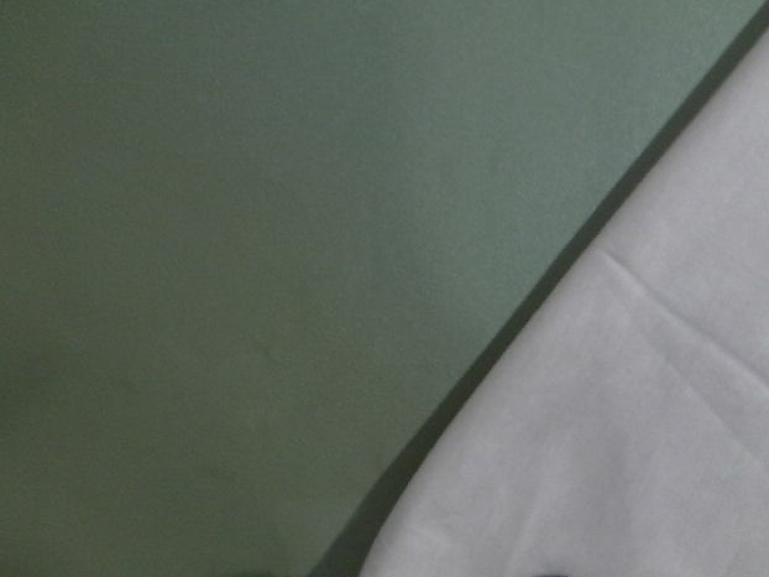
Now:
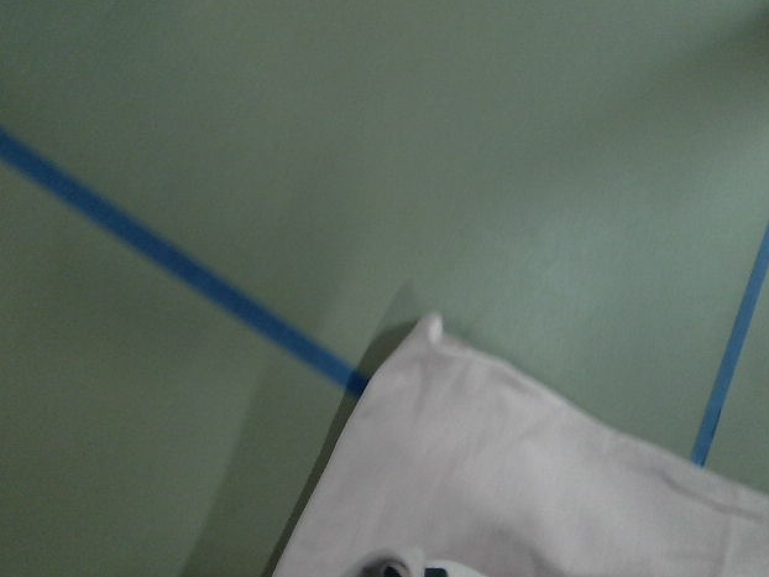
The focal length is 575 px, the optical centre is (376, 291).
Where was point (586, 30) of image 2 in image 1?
out of view
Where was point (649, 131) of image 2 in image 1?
out of view
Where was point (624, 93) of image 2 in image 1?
out of view
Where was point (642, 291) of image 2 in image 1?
out of view
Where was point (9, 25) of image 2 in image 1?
out of view
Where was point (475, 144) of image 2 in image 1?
out of view
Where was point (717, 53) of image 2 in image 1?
out of view
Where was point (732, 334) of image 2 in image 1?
out of view
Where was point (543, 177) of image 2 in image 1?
out of view
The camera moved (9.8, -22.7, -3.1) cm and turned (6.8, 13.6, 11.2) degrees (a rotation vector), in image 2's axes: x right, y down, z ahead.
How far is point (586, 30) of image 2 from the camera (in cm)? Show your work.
Match in image 1: out of view, so can't triangulate
Estimated depth: about 32.2 cm
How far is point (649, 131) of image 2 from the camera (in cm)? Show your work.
Match in image 1: out of view, so can't triangulate
Estimated depth: about 32.3 cm
